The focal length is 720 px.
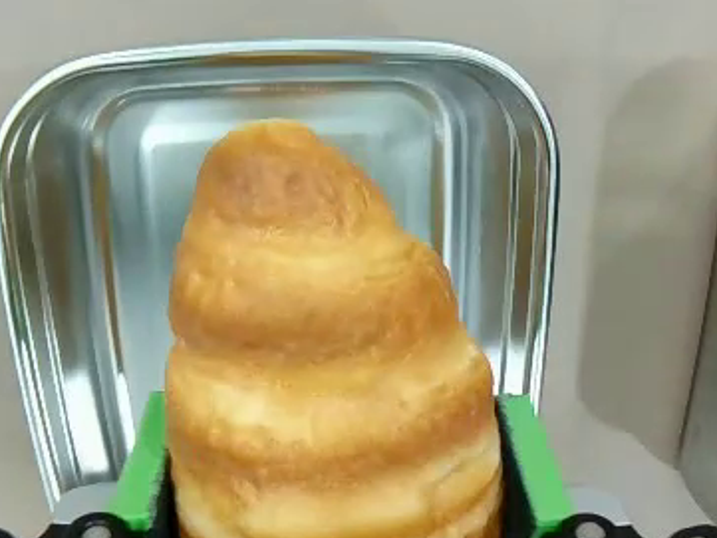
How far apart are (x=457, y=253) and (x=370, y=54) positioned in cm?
7.7

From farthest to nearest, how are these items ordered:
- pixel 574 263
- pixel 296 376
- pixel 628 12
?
pixel 574 263 > pixel 628 12 > pixel 296 376

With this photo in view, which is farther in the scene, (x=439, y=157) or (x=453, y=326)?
(x=439, y=157)

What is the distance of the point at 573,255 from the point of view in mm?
231

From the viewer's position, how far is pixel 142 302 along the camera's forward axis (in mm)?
212

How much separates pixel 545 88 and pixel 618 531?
0.481 ft

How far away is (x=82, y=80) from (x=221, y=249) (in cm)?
6.8

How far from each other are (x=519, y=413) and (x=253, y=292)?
58mm

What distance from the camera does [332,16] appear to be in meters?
0.20

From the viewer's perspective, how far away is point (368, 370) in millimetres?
104

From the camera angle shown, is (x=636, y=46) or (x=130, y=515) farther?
(x=636, y=46)

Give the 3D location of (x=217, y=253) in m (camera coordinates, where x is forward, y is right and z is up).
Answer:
(0.105, -0.021, 0.002)

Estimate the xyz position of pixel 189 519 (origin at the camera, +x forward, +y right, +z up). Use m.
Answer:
(0.109, -0.027, -0.040)

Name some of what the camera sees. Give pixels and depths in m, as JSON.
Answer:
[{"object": "container", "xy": [84, 251], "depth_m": 0.199}, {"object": "bread", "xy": [322, 332], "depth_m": 0.102}]

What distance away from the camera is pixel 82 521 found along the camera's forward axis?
100 mm

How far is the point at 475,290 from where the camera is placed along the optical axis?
20.9cm

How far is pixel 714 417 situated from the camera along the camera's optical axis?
0.24m

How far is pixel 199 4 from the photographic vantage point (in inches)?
7.44
